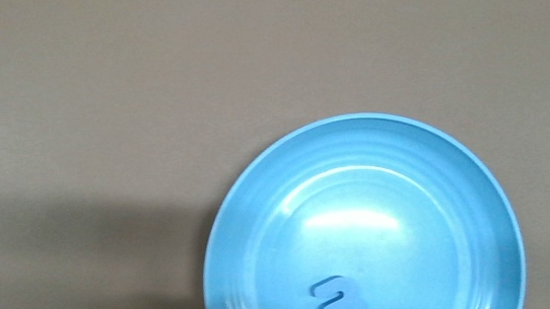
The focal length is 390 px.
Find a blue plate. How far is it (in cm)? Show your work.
Pixel: (366, 233)
Endpoints: (222, 205), (522, 296)
Span in the image = √((522 - 222)² + (296 - 205)²) = 313 px
Real span ≈ 19.2 cm
Distance = focal length · real span / span in the image = 390 · 19.2 / 313 = 23.9 cm
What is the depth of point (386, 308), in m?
0.25
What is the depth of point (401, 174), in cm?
25.4
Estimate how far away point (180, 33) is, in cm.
24.8
